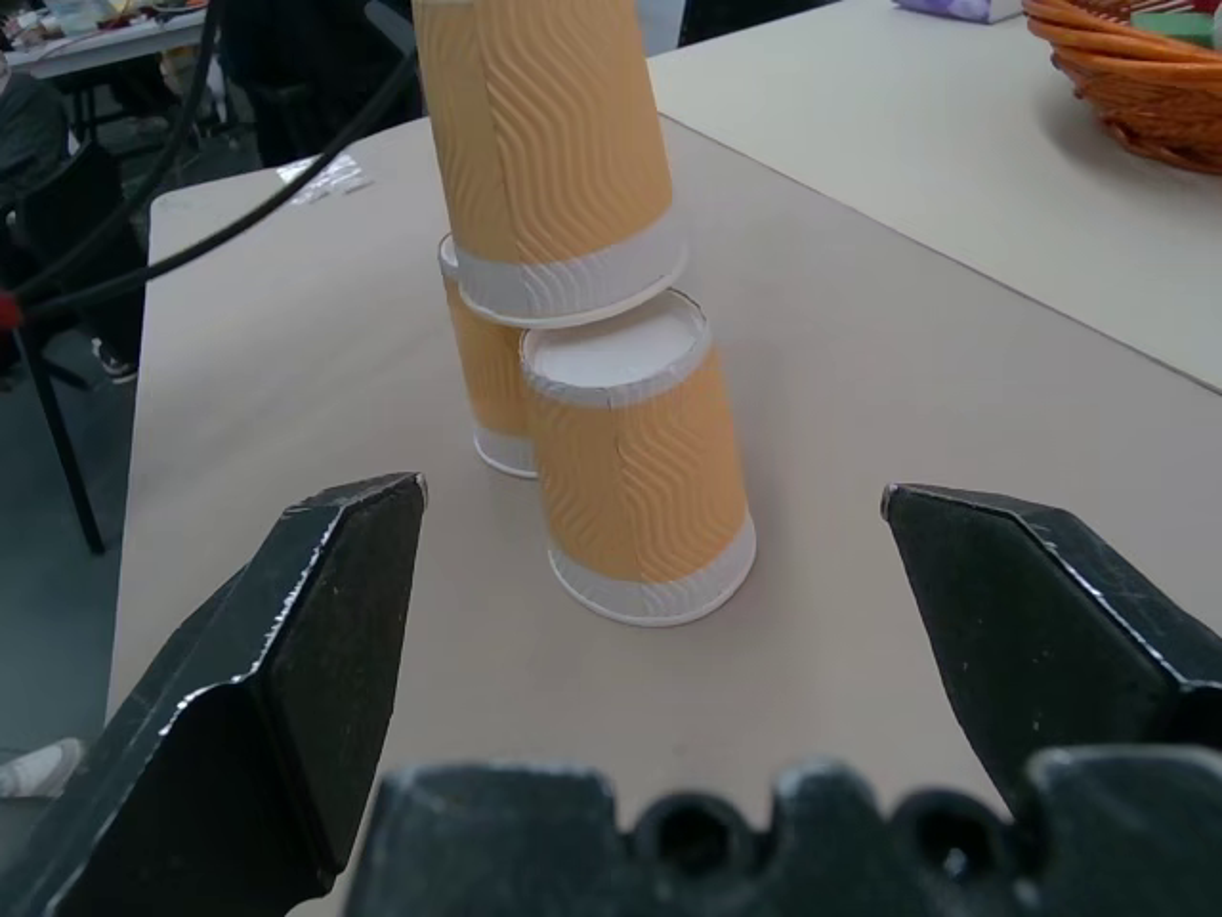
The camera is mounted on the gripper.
**Question:** What is the 3D position of the paper cup relative to the camera, given as x, y, z in centimeters with axes x right, y down, z forward?
**Answer:** [1.4, 2.1, 20.9]

